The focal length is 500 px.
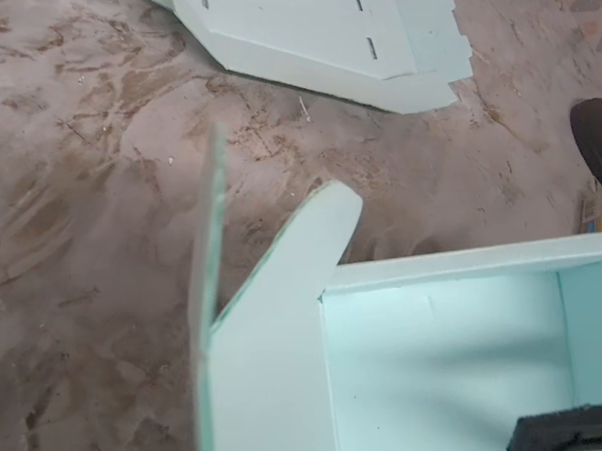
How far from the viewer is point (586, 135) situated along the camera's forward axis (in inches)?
21.27

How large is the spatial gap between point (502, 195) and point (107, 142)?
31.4cm

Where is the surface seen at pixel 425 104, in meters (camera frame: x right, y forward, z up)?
(0.085, 0.383, 0.081)

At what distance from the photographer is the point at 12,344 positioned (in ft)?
0.577

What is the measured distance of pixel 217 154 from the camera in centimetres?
26.3

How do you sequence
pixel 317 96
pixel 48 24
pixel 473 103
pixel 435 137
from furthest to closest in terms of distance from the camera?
pixel 473 103
pixel 435 137
pixel 317 96
pixel 48 24

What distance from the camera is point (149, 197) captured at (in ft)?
0.777

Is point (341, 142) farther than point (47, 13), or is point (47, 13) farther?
point (341, 142)

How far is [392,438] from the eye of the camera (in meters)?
0.216

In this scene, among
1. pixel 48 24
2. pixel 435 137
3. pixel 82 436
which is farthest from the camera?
pixel 435 137

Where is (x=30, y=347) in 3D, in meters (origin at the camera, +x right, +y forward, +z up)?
(-0.106, 0.179, -0.045)

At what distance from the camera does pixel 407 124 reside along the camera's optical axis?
390 millimetres

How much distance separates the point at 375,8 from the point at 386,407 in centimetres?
31.6

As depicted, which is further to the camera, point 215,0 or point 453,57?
point 453,57

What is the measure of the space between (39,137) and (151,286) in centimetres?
8.3

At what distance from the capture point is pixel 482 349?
8.97 inches

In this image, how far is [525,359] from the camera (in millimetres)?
231

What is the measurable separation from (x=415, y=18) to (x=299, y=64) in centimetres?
15.1

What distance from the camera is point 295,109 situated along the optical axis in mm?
325

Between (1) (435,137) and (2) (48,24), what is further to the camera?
(1) (435,137)

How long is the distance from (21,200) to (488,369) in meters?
0.209

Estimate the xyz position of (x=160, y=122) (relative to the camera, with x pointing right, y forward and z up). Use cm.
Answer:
(-7.6, 25.8, 5.1)

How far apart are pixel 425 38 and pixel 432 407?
304 mm
